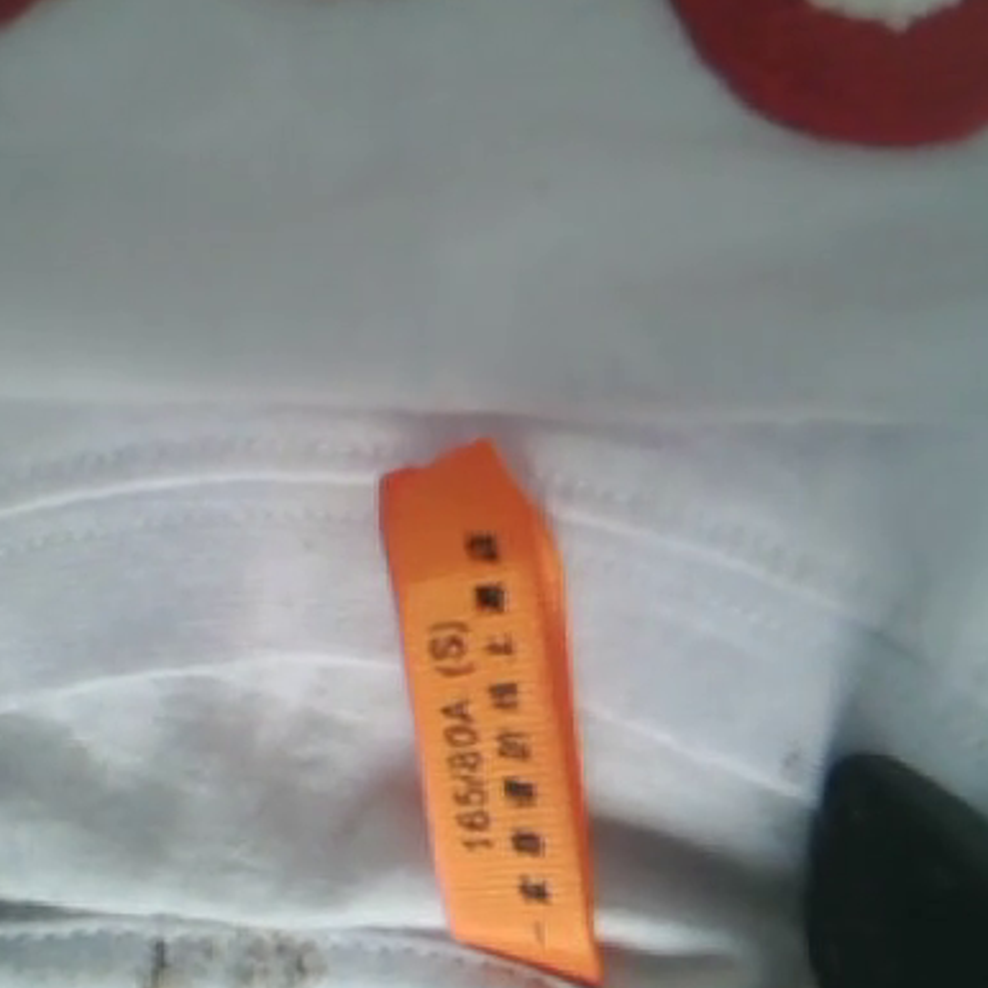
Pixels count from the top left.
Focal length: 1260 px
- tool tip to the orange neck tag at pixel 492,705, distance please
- Approx. 2.2 centimeters.
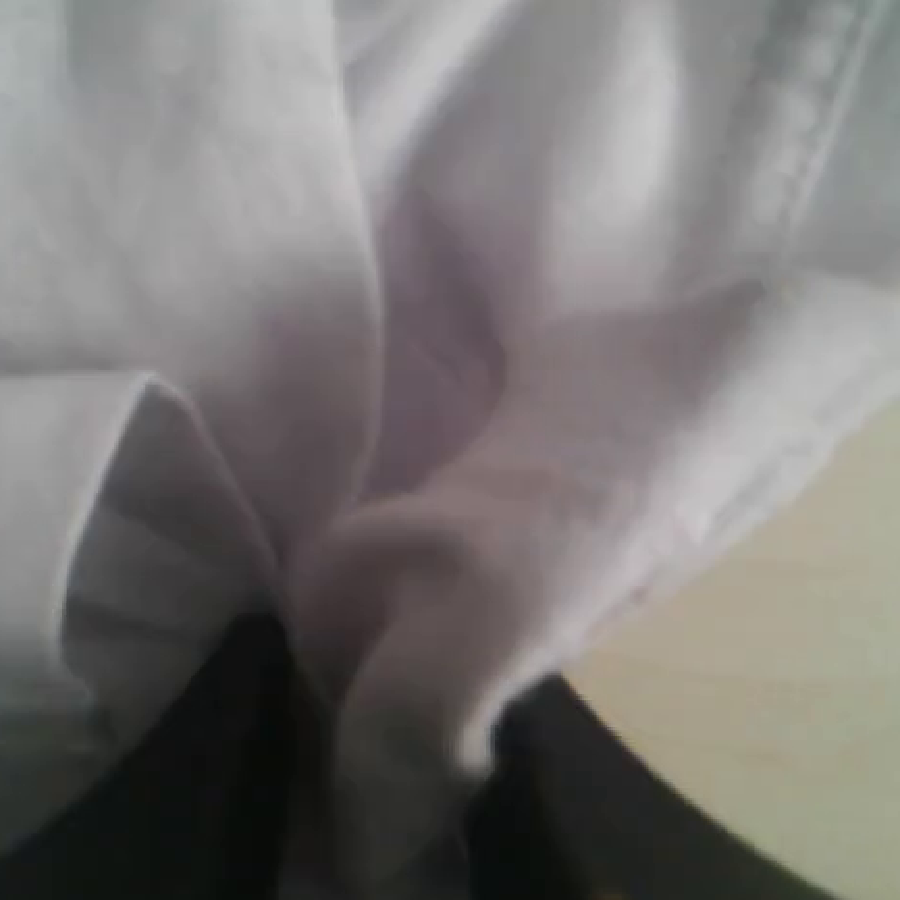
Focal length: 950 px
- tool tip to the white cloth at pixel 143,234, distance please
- Approx. 6.0 centimeters.
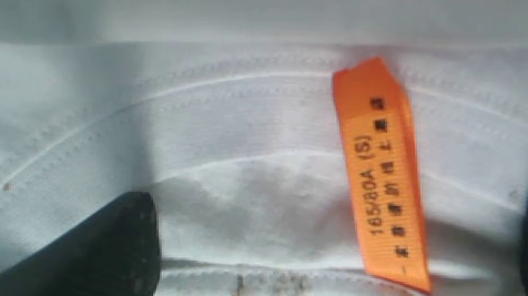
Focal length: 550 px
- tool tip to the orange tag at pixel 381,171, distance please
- Approx. 2.2 centimeters.
